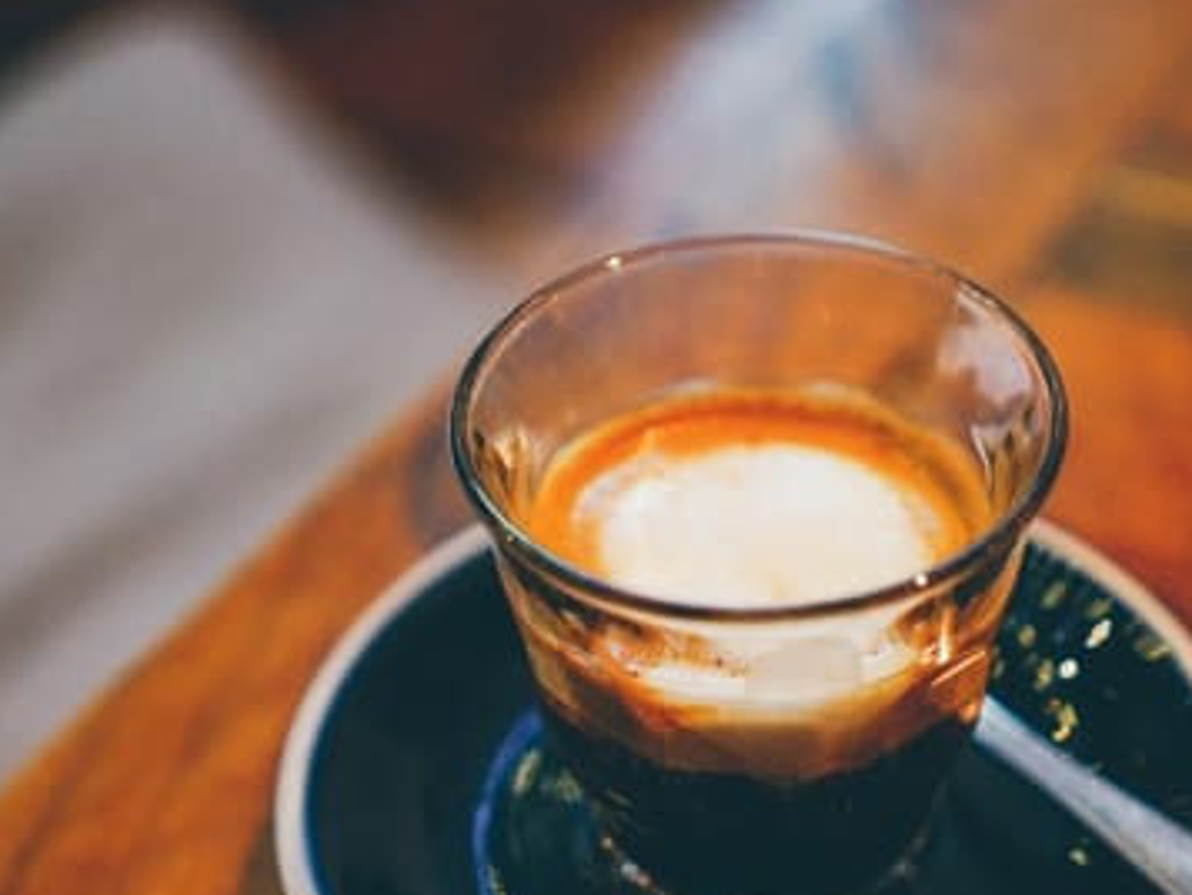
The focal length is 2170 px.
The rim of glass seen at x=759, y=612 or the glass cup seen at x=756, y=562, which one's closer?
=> rim of glass
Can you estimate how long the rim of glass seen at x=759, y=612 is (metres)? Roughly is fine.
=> 0.07
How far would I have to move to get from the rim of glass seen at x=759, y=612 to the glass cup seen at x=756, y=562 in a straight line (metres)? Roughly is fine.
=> 0.05
